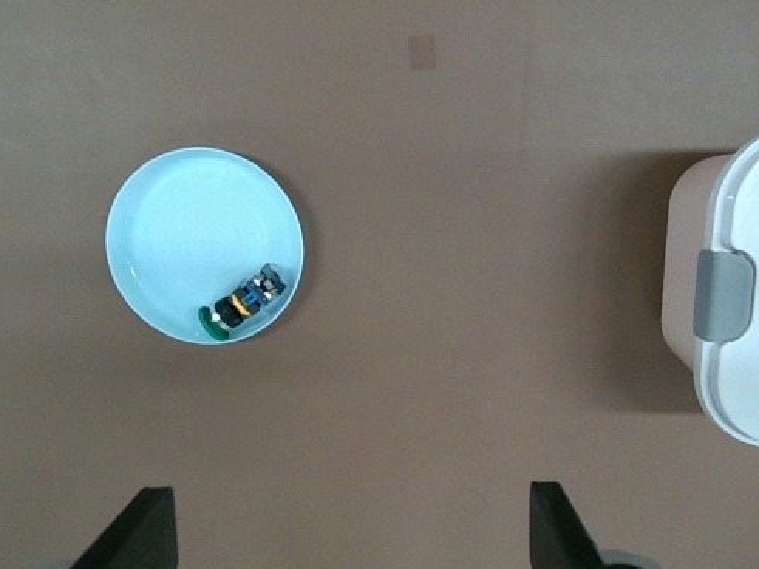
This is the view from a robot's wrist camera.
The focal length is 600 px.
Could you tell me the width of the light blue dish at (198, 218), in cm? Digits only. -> 18.5
